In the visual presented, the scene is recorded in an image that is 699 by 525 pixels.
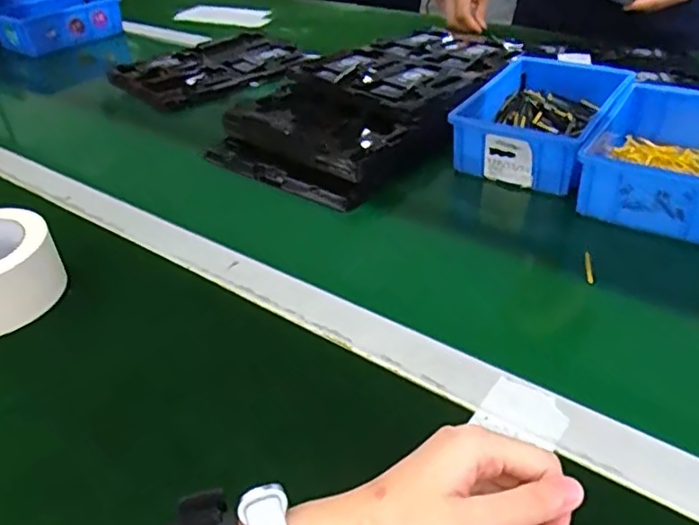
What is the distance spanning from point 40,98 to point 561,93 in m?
0.974

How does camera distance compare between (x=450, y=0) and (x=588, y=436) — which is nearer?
(x=588, y=436)

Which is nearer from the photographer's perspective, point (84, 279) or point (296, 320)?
point (296, 320)

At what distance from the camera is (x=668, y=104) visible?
66.7 centimetres

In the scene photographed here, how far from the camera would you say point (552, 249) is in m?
0.633

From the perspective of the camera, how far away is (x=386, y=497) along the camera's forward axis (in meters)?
0.285

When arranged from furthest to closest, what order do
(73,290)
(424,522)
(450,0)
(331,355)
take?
(450,0) → (73,290) → (331,355) → (424,522)

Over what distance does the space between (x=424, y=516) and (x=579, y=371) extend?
53.7cm

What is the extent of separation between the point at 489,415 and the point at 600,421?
6.7 cm

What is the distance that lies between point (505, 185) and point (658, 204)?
154mm

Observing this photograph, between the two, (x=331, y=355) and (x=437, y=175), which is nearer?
(x=331, y=355)

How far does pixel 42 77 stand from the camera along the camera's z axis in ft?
3.684

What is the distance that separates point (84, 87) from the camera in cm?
117.7

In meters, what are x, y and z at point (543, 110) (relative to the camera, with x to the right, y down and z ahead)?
(0.229, -0.180, 0.723)

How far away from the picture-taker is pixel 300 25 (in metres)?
1.132

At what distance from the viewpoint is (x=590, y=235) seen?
0.602m

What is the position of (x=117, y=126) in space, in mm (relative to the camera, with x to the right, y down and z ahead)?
(-514, -301, 1352)

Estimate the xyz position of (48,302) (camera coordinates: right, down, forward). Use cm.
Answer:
(-24.4, 3.2, 49.6)

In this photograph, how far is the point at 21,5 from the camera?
1.091 metres

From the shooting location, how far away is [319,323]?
18.37 inches

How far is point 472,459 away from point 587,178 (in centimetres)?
34.6

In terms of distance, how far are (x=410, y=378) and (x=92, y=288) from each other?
11.13 inches

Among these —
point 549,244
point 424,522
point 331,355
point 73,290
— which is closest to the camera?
point 424,522
